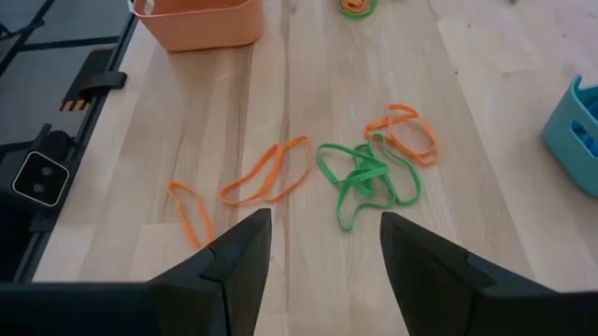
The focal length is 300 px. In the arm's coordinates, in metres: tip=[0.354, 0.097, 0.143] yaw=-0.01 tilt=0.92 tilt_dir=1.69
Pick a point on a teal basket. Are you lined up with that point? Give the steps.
Teal basket: at (570, 132)
Where the gripper would land if it went straight down: (344, 292)
Gap right in the picture ≈ 0.191 m
Gap up in the picture ≈ 0.113 m
Picture right, in the arm's axes = (cos(yaw), sin(yaw)) = (cos(-0.01), sin(-0.01)) = (1.000, -0.010)
Picture up, in the arm's axes = (-sin(yaw), cos(yaw)) = (0.010, 1.000)
Move = gap right × picture right + gap up × picture up = 0.191 × (1.000, -0.010) + 0.113 × (0.010, 1.000) = (0.192, 0.111) m
New position = tip + move = (0.354, 0.097) + (0.192, 0.111) = (0.546, 0.208) m
Length of the move = √(0.192² + 0.111²) = 0.222 m
Lined up (within 0.02 m)? 0.222 ≥ 0.02, so no
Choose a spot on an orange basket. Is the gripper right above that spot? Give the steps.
Orange basket: at (192, 24)
Where the gripper would land if it went straight down: (344, 292)
Gap right in the picture ≈ -0.157 m
Gap up in the picture ≈ 0.293 m
Picture right, in the arm's axes = (cos(yaw), sin(yaw)) = (cos(-0.01), sin(-0.01)) = (1.000, -0.010)
Picture up, in the arm's axes = (-sin(yaw), cos(yaw)) = (0.010, 1.000)
Move = gap right × picture right + gap up × picture up = -0.157 × (1.000, -0.010) + 0.293 × (0.010, 1.000) = (-0.154, 0.295) m
New position = tip + move = (0.354, 0.097) + (-0.154, 0.295) = (0.200, 0.392) m
Length of the move = √((-0.154)² + 0.295²) = 0.333 m
Lined up (within 0.02 m)? 0.333 ≥ 0.02, so no
